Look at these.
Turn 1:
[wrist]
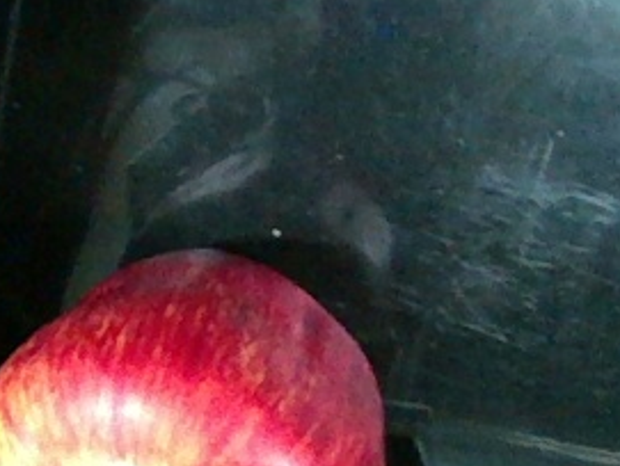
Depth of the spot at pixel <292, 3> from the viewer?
I'd say 6.6 in.
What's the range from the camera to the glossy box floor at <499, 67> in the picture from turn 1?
About 6.6 in.
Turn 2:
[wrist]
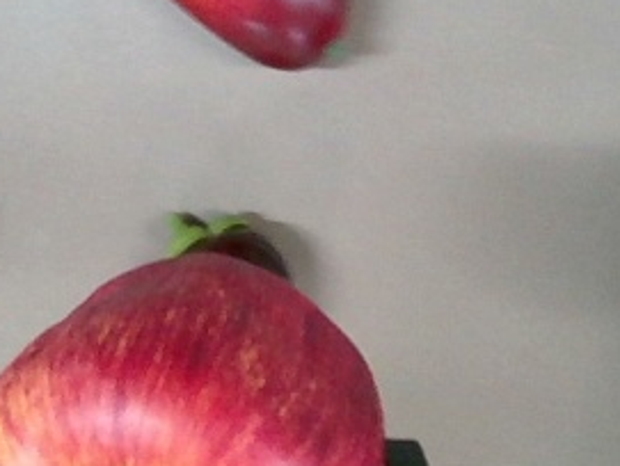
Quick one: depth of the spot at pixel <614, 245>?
I'd say 16.0 in.
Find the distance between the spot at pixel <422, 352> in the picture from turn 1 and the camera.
About 7.4 in.
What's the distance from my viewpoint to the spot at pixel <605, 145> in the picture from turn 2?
The camera is 15.5 in from the spot at pixel <605, 145> in the picture from turn 2.
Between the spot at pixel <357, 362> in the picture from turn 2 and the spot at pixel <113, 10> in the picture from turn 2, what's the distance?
Somewhere around 12.1 in.
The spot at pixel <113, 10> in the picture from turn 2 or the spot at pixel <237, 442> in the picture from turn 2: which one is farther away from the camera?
The spot at pixel <113, 10> in the picture from turn 2 is further away.
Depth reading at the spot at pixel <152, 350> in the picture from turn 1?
Somewhere near 5.1 in.
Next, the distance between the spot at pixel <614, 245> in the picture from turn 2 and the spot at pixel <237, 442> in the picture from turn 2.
I'd say 12.4 in.
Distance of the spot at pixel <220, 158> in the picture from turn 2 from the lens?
16.6 in.
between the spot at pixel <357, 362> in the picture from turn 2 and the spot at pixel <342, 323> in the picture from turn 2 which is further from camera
the spot at pixel <342, 323> in the picture from turn 2
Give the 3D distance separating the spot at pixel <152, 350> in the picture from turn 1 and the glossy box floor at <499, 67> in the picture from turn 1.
Roughly 3.4 in.
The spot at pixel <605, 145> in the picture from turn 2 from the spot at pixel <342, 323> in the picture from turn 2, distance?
approx 5.7 in
